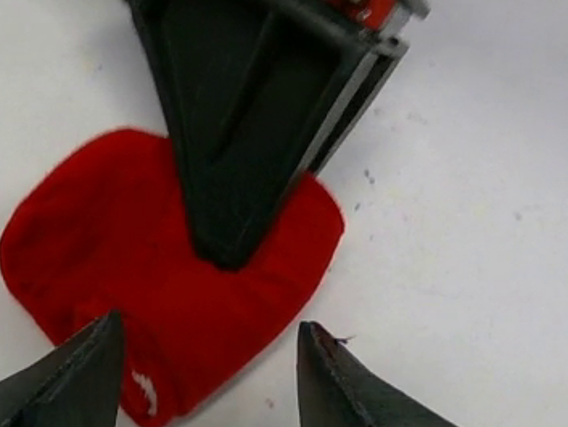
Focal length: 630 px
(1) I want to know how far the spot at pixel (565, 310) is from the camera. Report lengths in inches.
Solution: roughly 10.9 inches
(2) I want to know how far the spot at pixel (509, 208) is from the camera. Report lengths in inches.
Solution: roughly 11.3 inches
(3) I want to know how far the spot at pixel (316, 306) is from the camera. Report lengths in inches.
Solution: roughly 8.9 inches
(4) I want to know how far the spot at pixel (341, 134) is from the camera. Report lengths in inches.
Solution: roughly 7.8 inches
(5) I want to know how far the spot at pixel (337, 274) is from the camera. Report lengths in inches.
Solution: roughly 9.3 inches
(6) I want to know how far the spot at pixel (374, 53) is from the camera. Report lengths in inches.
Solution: roughly 6.2 inches
